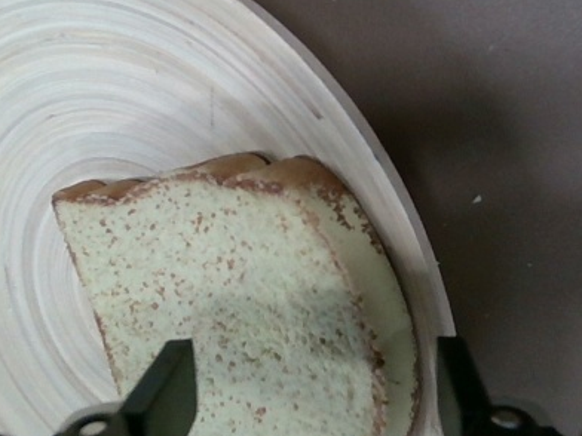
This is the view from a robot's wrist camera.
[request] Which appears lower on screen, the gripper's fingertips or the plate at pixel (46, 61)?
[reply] the gripper's fingertips
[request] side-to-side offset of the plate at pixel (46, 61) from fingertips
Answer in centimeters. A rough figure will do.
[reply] 11 centimeters to the left
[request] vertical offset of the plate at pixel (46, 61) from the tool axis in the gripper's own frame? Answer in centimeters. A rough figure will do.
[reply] 9 centimeters up
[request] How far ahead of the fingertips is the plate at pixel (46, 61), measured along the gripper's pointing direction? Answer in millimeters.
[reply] approx. 69 millimeters
